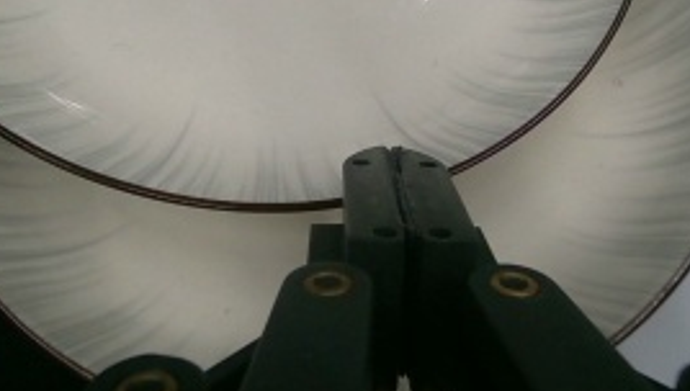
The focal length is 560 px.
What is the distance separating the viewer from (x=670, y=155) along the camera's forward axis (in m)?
0.122

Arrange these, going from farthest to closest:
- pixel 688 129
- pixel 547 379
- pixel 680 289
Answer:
1. pixel 680 289
2. pixel 688 129
3. pixel 547 379

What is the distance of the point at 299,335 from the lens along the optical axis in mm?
64

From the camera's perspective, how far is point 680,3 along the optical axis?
0.430 feet

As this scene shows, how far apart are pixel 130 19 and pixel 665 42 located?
0.135 m

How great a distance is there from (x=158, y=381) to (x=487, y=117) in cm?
10.9

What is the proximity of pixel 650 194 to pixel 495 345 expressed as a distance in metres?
0.077

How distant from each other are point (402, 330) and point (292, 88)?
0.095 m

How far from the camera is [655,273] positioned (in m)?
0.106

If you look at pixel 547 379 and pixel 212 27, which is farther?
pixel 212 27

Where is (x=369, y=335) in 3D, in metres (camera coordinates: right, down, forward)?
(0.003, 0.016, 0.064)

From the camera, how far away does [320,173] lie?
14.6 cm

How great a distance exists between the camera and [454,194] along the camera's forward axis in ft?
0.300

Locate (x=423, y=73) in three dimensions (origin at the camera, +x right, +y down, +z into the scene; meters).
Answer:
(0.023, -0.035, 0.161)

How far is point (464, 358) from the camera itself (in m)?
0.076

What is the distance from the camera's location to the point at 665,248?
10.9cm

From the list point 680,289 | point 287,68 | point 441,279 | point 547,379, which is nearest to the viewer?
point 547,379

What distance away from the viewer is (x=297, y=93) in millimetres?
160

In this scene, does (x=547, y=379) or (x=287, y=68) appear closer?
(x=547, y=379)

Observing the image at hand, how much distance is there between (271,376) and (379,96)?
114 mm

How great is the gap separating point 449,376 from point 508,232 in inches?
2.37

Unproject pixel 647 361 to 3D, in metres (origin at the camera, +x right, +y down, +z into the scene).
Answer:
(0.072, 0.040, 0.133)

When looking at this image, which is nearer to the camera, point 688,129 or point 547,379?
point 547,379
